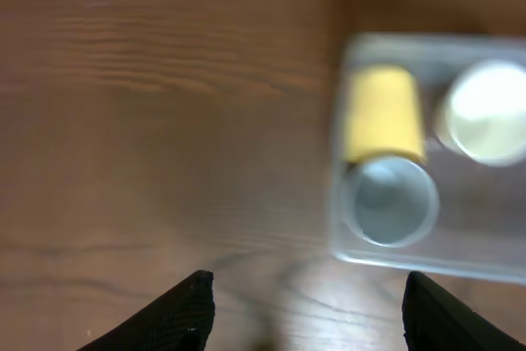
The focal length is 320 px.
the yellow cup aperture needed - 7 cm.
